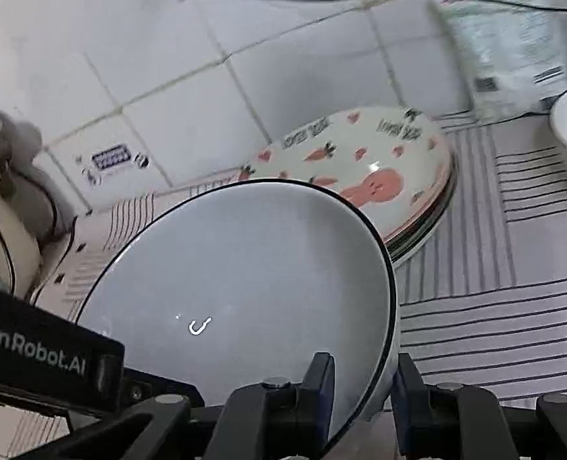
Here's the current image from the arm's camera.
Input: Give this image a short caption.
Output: Gripper at a white, dark-rimmed bowl near patterned plates
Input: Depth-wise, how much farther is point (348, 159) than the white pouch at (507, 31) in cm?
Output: 7.9 cm
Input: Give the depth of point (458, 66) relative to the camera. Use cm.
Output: 42.7 cm
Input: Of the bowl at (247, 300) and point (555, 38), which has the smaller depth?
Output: The bowl at (247, 300)
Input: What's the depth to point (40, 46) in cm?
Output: 50.0 cm
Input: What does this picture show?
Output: A black robotic gripper is at a white bowl with a dark rim, in front of a stack of plates with a red and orange pattern on a striped cloth against a tiled wall.
